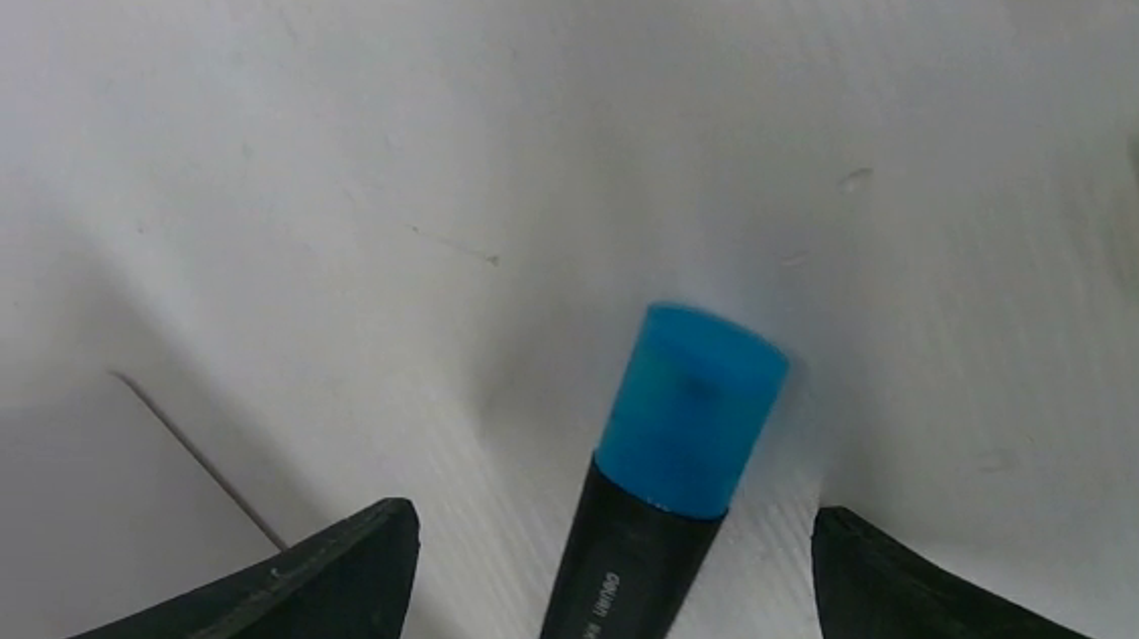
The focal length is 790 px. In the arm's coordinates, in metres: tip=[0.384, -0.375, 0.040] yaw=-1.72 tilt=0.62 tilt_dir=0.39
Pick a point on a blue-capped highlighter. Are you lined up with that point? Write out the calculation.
Blue-capped highlighter: pixel (656, 520)
Where the gripper would land, going straight down: (608, 521)
Offset right in the picture ≈ 0.010 m
Offset up in the picture ≈ 0.005 m
Picture right, in the arm's axes = (cos(yaw), sin(yaw)) = (cos(-1.72), sin(-1.72)) = (-0.149, -0.989)
Picture up, in the arm's axes = (-sin(yaw), cos(yaw)) = (0.989, -0.149)
Move = offset right · picture right + offset up · picture up = 0.010 · (-0.149, -0.989) + 0.005 · (0.989, -0.149) = (0.003, -0.011) m
New position = tip + move = (0.384, -0.375) + (0.003, -0.011) = (0.387, -0.386) m
Distance to move = √(0.003² + (-0.011)²) = 0.011 m
Lined up (within 0.02 m)? 0.011 < 0.02, so yes
